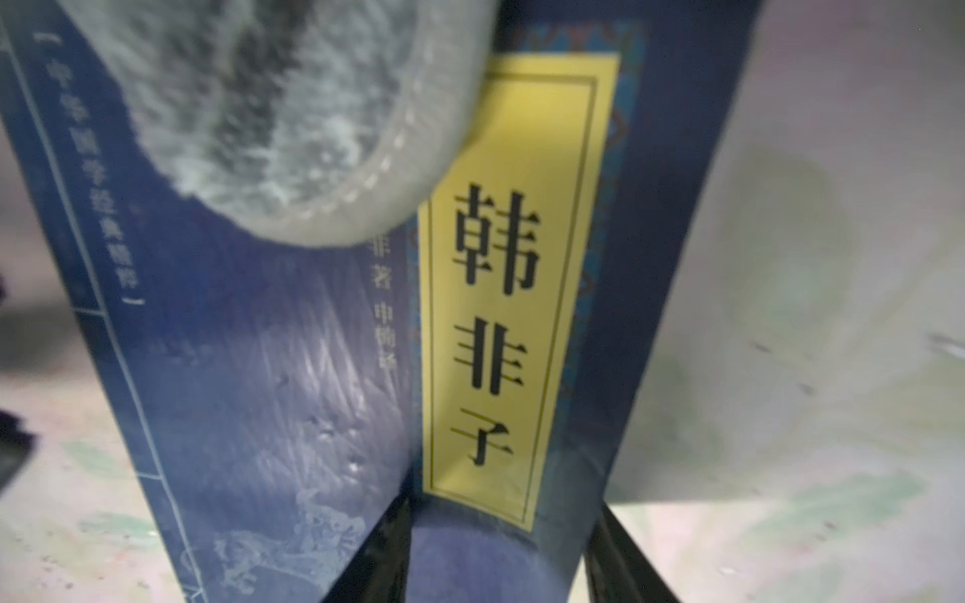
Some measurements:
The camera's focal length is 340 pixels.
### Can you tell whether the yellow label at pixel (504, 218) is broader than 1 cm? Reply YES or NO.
YES.

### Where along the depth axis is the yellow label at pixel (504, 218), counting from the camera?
5.7 cm.

